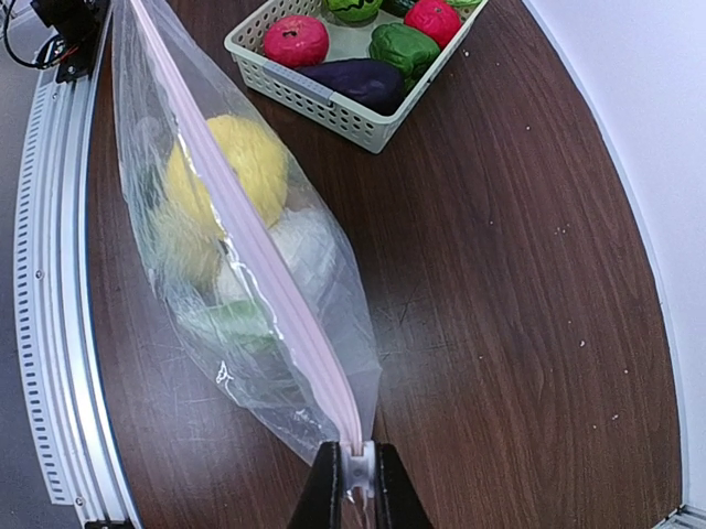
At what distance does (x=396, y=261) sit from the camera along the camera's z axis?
38.1 centimetres

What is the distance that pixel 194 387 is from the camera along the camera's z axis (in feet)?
1.10

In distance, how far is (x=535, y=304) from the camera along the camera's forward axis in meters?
0.38

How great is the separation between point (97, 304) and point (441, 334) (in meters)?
0.37

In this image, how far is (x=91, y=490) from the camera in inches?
11.50

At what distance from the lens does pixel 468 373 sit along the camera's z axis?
36.3cm

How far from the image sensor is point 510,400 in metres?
0.36

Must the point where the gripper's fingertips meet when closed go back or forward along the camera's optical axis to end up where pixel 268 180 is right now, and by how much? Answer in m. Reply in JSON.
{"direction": "forward", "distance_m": 0.096}

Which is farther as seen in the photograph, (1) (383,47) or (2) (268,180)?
(1) (383,47)

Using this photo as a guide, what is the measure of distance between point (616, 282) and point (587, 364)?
11.4cm

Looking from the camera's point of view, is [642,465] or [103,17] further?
[103,17]

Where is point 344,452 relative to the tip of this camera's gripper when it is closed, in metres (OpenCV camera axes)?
(-0.005, -0.008, -0.009)

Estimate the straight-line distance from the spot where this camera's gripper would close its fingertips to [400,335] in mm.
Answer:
277

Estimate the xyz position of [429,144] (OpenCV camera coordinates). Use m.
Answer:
(0.083, -0.136, 0.415)

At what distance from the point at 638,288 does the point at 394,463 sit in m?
0.49

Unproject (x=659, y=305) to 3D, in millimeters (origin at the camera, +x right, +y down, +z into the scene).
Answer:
(418, 61, 401)

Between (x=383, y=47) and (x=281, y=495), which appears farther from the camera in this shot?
(x=383, y=47)

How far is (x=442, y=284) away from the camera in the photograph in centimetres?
38.0

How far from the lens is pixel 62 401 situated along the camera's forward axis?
31.2cm

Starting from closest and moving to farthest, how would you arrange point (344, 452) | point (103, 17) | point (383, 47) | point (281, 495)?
point (344, 452) → point (281, 495) → point (383, 47) → point (103, 17)

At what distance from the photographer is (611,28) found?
383mm

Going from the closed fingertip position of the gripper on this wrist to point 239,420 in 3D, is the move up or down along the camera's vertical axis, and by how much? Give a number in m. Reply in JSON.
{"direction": "down", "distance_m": 0.101}

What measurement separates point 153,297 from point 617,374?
21.52 inches

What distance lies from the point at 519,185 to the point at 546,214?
0.159 ft

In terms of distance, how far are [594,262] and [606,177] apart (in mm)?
132

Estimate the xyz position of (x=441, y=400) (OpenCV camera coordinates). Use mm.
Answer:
(84, 140, 355)

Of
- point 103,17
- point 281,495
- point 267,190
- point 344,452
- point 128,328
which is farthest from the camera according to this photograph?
point 103,17
